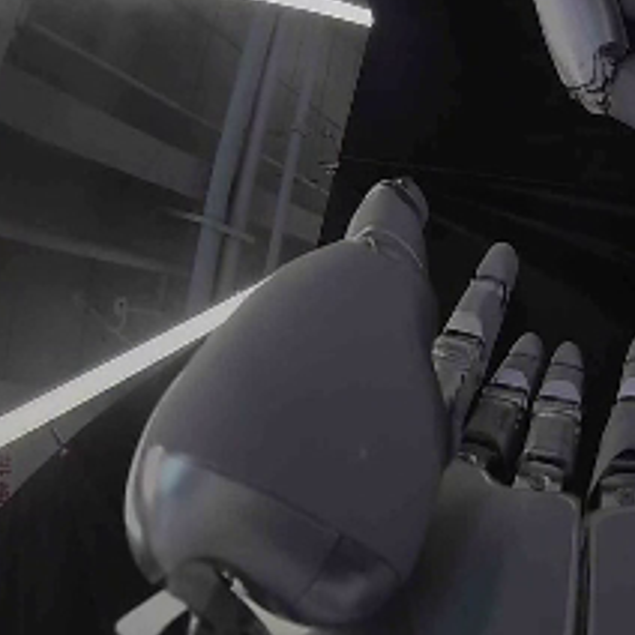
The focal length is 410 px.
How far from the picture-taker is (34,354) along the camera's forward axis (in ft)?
6.429

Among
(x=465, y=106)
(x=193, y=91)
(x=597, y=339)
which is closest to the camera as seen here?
(x=597, y=339)

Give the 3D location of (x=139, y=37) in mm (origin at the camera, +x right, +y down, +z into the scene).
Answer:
(-993, -1145, 1873)

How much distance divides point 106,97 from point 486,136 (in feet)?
5.975

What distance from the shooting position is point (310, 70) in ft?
8.261

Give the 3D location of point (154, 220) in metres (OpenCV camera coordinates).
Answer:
(-0.912, -0.403, 2.170)

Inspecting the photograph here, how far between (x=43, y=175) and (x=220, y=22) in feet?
4.122

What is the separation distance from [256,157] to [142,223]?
0.732 m

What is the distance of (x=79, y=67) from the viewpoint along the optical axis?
1.697 meters

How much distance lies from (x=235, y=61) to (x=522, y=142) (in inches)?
75.22

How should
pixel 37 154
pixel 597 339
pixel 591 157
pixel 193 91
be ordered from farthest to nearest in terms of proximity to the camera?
pixel 193 91 > pixel 37 154 > pixel 591 157 > pixel 597 339

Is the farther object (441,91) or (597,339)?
(441,91)

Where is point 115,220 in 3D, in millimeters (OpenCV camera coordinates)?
(-1078, -372, 2023)

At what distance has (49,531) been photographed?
2.315 ft

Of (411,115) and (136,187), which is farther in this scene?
(136,187)

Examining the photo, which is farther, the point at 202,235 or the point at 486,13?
the point at 202,235

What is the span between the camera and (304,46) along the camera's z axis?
8.234ft

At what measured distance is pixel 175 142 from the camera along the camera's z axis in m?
2.165

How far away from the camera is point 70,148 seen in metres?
1.749

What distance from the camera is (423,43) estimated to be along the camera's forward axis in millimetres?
1378

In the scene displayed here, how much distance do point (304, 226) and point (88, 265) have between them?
4.342ft

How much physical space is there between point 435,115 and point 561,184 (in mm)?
482

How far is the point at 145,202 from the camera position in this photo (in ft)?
6.934
